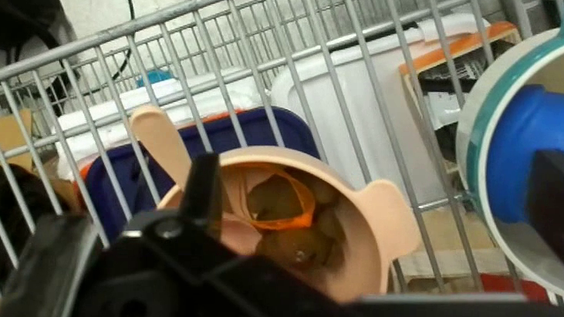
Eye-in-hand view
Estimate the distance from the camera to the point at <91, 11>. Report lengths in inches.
40.4
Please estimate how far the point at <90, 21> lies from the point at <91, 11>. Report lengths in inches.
0.7
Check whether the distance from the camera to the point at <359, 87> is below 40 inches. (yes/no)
yes
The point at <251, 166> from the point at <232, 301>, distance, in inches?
7.5
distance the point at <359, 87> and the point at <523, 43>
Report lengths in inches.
16.3
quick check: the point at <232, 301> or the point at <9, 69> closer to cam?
point at <232, 301>
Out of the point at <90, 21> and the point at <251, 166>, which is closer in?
point at <251, 166>
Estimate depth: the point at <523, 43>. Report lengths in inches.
10.9
